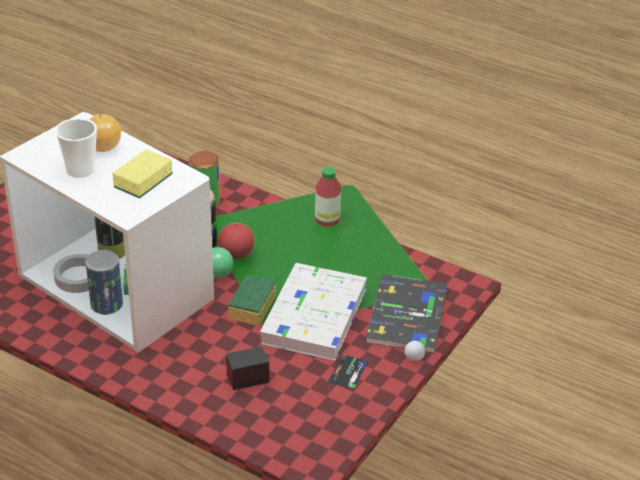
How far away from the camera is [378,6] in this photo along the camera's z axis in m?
5.218

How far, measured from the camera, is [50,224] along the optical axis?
9.075 ft

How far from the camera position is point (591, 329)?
3722 millimetres

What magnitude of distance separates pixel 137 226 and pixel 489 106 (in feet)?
8.039

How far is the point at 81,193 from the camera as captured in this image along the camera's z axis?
249.6 cm

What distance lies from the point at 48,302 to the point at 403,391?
0.761m

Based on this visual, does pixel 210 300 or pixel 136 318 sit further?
pixel 210 300

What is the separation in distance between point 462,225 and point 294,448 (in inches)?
71.39

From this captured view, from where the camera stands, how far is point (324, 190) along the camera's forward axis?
2.871 meters

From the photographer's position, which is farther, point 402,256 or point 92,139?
point 402,256

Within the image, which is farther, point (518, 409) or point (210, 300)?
point (518, 409)

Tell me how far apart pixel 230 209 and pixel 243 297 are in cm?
36.0

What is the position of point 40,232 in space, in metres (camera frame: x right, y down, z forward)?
(-0.585, -0.016, 2.752)

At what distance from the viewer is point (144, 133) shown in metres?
4.468

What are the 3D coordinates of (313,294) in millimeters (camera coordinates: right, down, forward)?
(-13, 112, 2692)

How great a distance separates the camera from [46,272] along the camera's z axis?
276.6 cm

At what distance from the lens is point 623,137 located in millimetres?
4506
